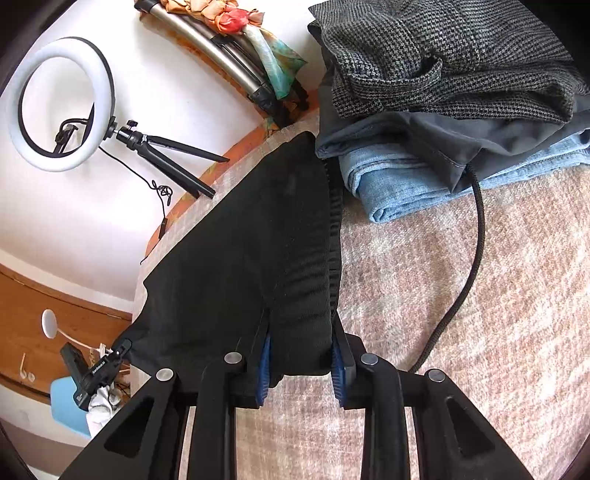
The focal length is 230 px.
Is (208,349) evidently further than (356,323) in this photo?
Yes

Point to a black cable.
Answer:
(481, 236)

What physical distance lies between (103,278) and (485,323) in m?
1.60

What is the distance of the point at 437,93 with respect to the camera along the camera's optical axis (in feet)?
0.26

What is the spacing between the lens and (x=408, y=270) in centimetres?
12.7

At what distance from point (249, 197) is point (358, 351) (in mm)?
199

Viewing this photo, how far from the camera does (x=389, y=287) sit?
5.18 inches

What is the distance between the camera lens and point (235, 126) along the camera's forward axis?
0.35 meters

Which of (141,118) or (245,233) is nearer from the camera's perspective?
(245,233)

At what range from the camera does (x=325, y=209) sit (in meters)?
0.15

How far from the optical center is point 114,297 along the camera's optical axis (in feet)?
4.52

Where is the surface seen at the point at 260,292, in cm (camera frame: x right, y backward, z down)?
(-3.1, -18.5, 3.1)

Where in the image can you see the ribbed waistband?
(313,288)

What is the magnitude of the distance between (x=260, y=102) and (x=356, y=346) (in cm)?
27.2

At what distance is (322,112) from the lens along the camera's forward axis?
15.9 centimetres

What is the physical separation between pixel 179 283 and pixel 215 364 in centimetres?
27.1

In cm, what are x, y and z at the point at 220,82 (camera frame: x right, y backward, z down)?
(-12.1, -26.4, -27.0)

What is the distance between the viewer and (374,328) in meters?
0.13

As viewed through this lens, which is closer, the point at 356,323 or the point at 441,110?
the point at 441,110
